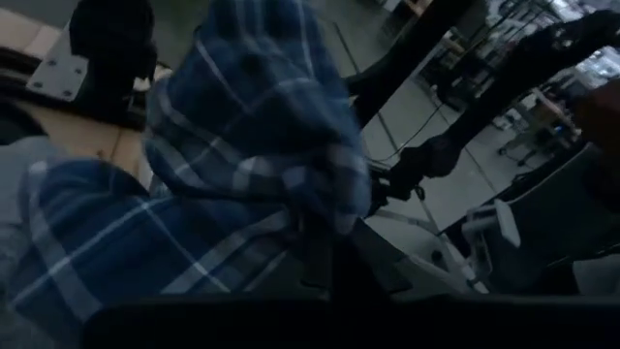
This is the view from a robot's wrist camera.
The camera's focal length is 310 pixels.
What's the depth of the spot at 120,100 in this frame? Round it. 18in
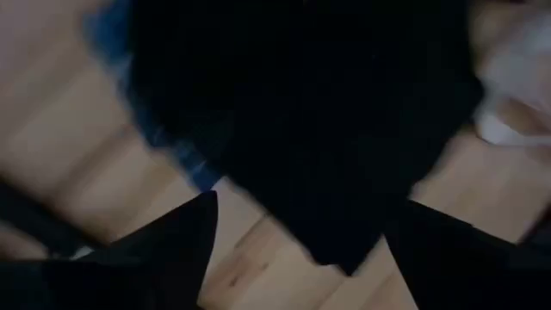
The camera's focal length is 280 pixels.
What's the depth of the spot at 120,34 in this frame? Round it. 9in
